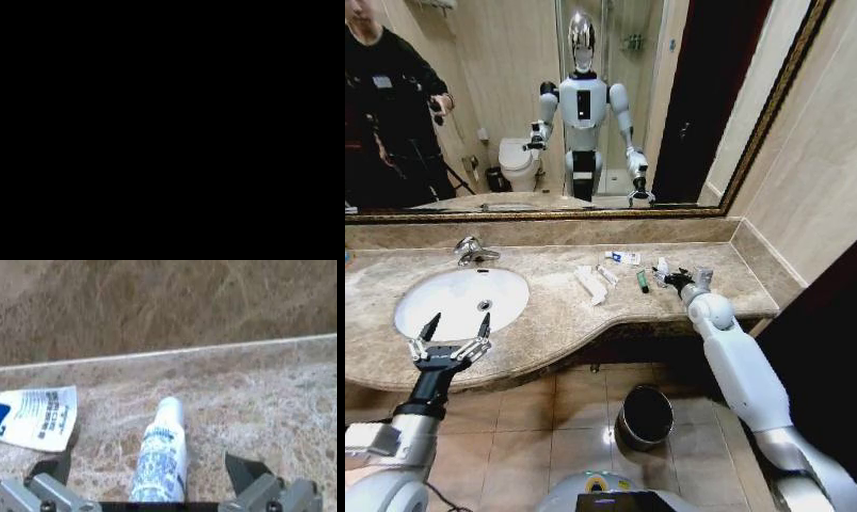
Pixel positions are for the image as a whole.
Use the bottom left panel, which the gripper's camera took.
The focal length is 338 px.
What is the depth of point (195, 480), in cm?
27.2
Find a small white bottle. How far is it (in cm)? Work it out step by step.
Position in the image: (159, 458)
Edge pixels: (140, 448), (187, 450)
Span in the image = sqrt((187 - 140)^2 + (450 - 448)^2) = 47 px
Physical span: about 3.6 cm
Depth = focal length * physical span / span in the image = 338 * 3.6 / 47 = 25.9 cm
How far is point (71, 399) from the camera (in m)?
0.326
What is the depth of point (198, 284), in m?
0.394
